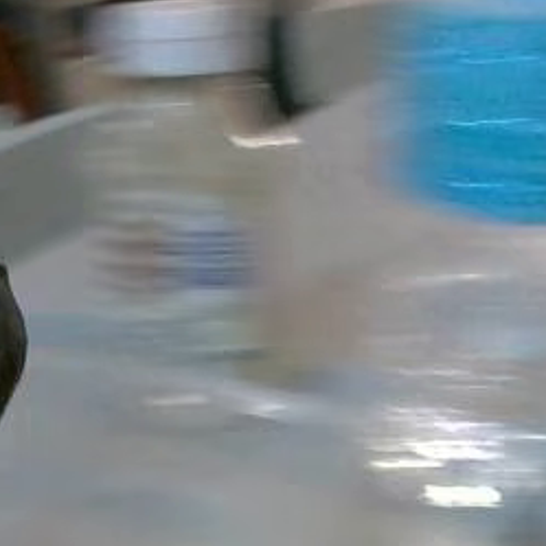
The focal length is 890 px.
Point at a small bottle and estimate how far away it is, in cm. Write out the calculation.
Position in the image: (176, 189)
Edges: (175, 1), (179, 358)
Size in pixels = sqrt((179 - 175)^2 + (358 - 1)^2) = 357 px
True size: about 11.0 cm
Depth = focal length * true size / size in pixels = 890 * 11.0 / 357 = 27.4 cm
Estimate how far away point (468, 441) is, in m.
0.256
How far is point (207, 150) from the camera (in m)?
0.265
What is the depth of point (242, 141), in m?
0.266
